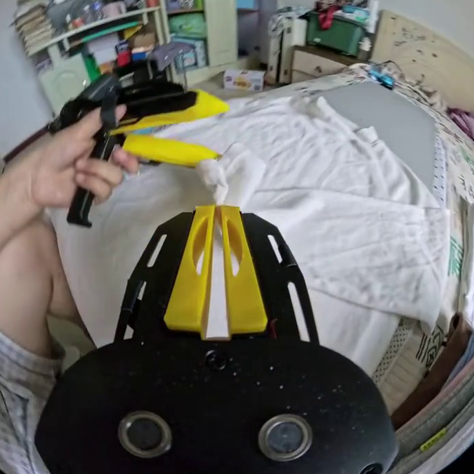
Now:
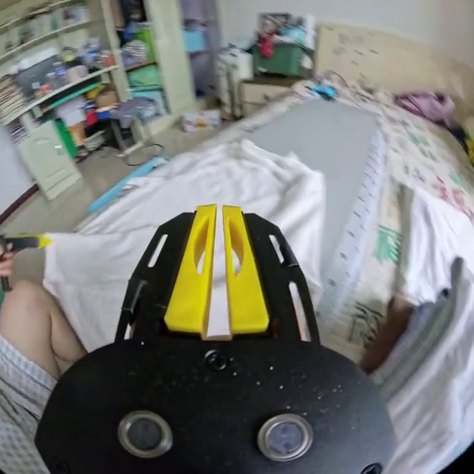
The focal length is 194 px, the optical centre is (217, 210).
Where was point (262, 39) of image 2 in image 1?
[321, 10]
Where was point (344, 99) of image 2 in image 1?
[401, 93]
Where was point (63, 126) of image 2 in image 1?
[92, 62]
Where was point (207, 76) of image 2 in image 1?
[254, 37]
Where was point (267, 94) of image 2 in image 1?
[320, 65]
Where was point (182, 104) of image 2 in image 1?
[223, 60]
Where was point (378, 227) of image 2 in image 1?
[449, 234]
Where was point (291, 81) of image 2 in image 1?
[347, 60]
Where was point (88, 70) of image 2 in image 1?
[128, 8]
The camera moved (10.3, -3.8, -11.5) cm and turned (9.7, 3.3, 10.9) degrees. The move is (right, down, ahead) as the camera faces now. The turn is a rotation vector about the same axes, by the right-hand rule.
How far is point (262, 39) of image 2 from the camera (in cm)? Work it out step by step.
Match in image 1: (321, 10)
Lens distortion: too large to triangulate
Estimated depth ≈ 146.0 cm
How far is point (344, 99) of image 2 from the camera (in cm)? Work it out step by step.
Match in image 1: (401, 93)
Lens distortion: too large to triangulate
Estimated depth ≈ 112.2 cm
